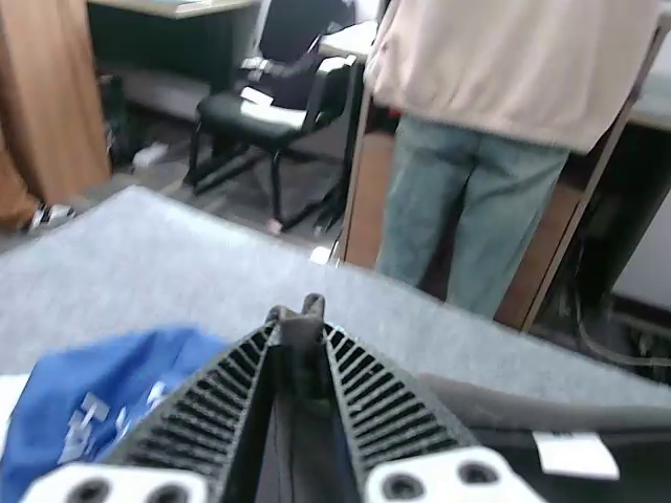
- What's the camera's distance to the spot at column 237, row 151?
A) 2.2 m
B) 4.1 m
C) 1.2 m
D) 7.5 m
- A
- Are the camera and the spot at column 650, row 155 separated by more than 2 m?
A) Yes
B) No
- B
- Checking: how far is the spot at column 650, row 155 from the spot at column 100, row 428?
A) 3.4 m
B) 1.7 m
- B
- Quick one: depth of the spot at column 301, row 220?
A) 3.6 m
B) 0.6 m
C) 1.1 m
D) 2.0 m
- D
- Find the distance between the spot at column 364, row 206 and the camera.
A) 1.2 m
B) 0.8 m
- A
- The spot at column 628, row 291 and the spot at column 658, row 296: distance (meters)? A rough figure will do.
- 0.1 m
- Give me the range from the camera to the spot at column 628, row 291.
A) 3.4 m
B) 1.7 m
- B
